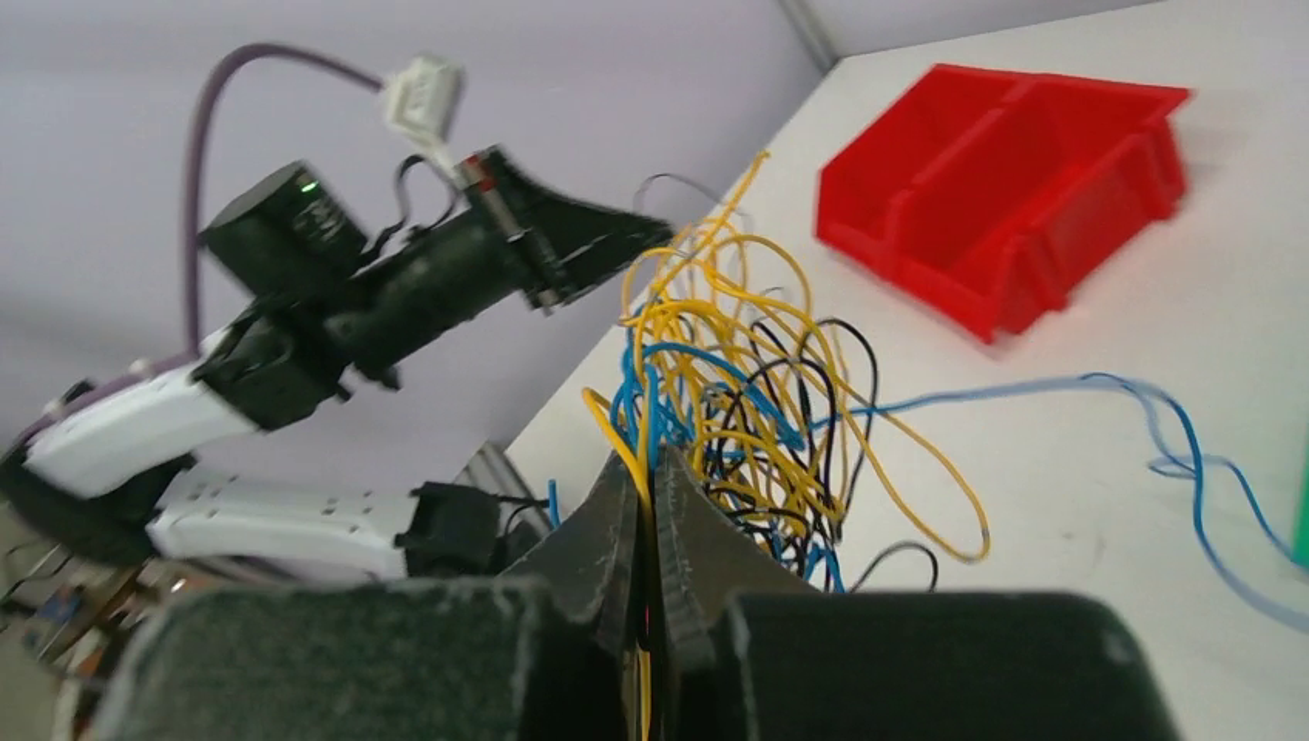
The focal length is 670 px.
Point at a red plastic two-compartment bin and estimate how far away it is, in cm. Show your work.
Pixel: (1011, 170)
Opposite edges: (820, 189), (1152, 220)
Size in pixels = √((1152 - 820)² + (220 - 189)²) = 333 px
Real size ≈ 25.5 cm
Distance from the camera = focal length · real size / size in pixels = 670 · 25.5 / 333 = 51.3 cm
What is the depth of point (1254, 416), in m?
0.341
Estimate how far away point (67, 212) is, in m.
0.633
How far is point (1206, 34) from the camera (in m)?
0.516
